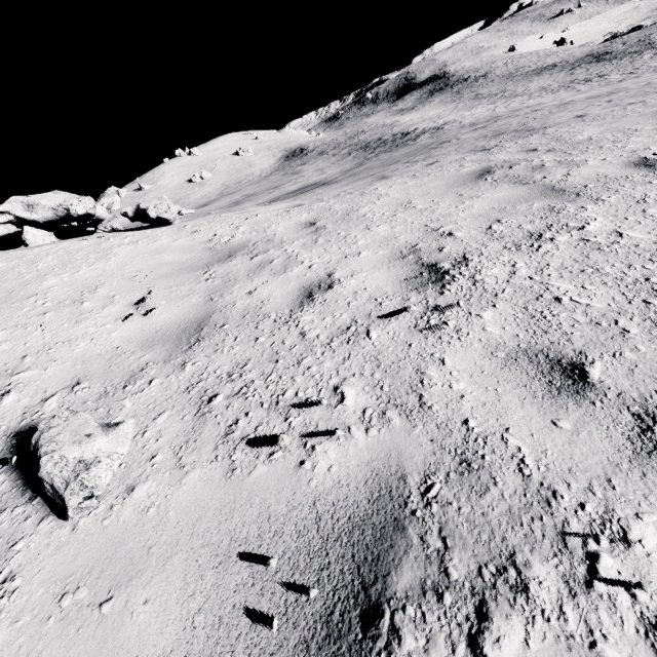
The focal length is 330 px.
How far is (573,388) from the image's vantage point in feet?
4.98

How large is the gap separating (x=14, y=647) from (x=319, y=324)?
2.10m

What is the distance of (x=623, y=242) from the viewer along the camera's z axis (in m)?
2.46

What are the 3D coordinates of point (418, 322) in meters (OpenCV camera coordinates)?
(0.61, -0.04, 2.24)

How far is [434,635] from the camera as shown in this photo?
0.96m

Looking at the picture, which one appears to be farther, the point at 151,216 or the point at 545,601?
the point at 151,216

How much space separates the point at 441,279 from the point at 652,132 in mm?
5137

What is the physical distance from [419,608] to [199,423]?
1.44 m

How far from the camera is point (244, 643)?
1.05 meters

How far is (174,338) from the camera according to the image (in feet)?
9.78

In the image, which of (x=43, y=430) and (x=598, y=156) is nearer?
(x=43, y=430)

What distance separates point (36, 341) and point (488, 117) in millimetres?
39959

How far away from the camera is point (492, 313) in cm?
212

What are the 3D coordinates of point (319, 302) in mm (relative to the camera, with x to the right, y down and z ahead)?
(-76, -227, 2848)

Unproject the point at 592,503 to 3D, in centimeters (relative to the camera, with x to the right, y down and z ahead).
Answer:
(91, 60, 113)

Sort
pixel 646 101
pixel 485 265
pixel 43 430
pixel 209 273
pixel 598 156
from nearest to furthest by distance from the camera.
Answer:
pixel 43 430 → pixel 485 265 → pixel 209 273 → pixel 598 156 → pixel 646 101

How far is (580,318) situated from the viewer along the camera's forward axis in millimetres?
1882

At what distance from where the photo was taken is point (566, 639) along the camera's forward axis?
888mm

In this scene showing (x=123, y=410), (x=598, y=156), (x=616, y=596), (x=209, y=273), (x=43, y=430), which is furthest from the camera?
(x=598, y=156)

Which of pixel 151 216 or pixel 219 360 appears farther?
pixel 151 216

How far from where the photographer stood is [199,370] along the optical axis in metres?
2.44

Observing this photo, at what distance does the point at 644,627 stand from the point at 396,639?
0.66 metres

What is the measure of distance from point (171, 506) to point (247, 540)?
46cm
